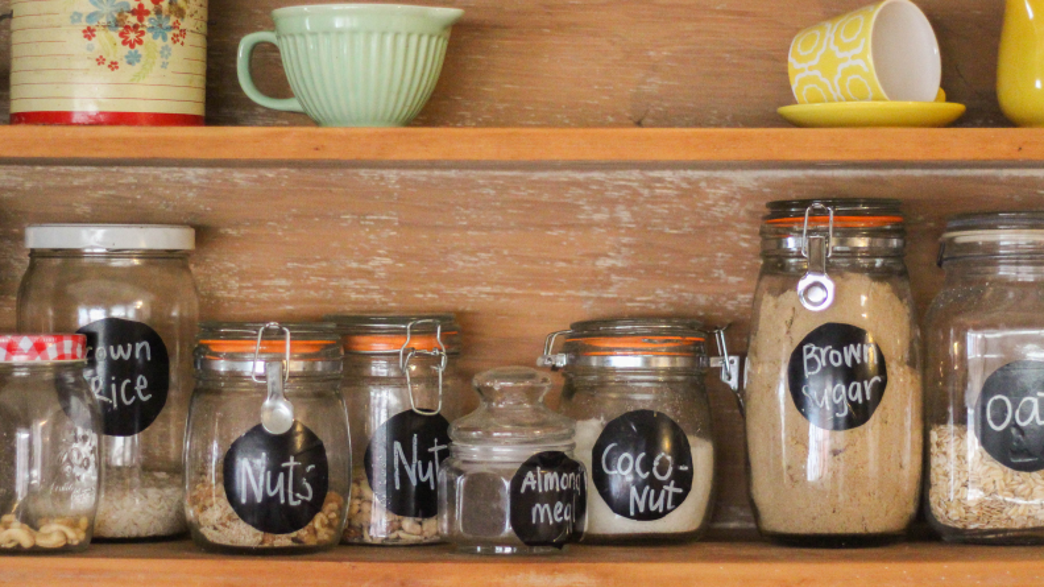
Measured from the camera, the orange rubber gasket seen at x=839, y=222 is 105.4 centimetres away.
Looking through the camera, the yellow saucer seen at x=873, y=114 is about 101.8 centimetres away.
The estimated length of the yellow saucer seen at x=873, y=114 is 12.2 centimetres.
